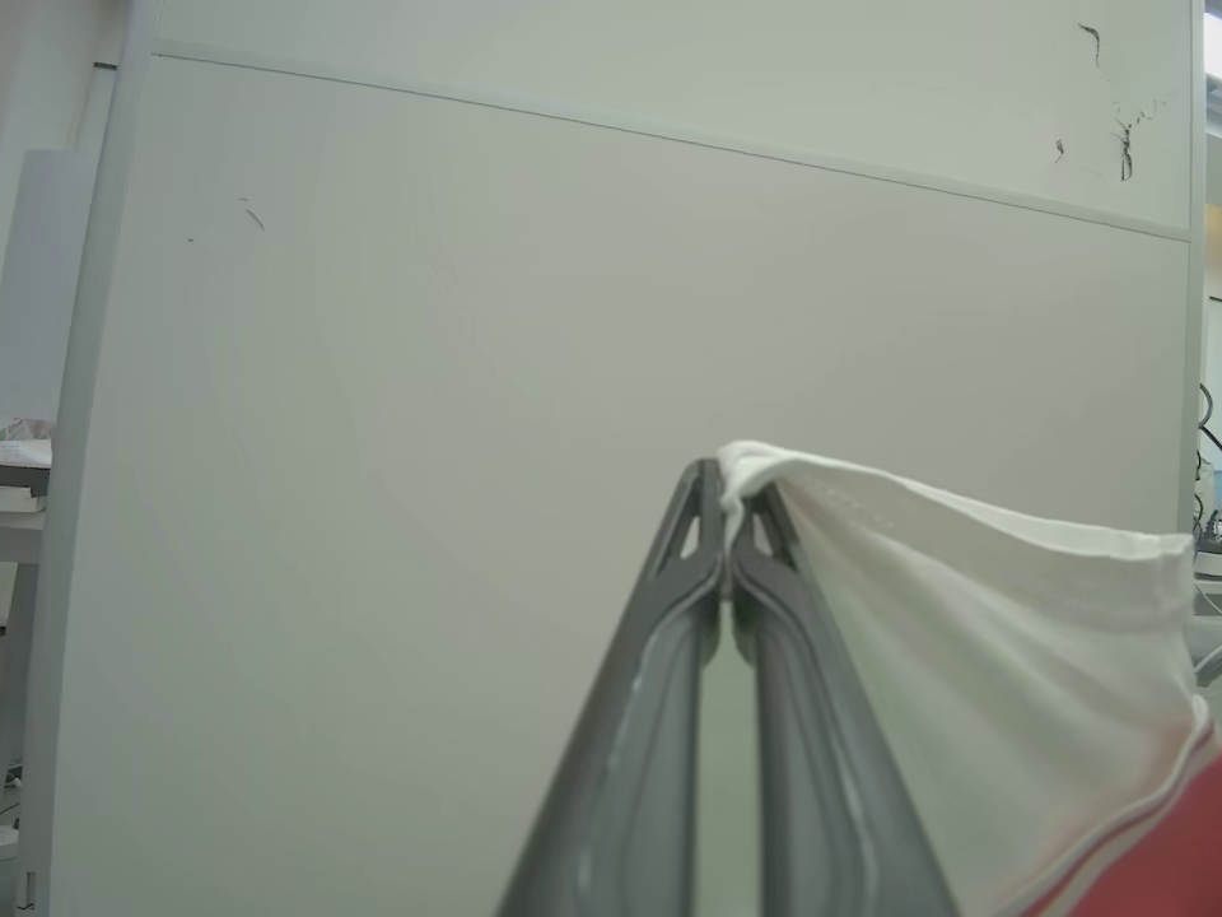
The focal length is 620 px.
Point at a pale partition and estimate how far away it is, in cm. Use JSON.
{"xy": [525, 381], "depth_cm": 63.8}
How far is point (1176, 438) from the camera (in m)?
0.823
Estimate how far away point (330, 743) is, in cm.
57.8
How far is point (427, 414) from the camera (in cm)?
61.5
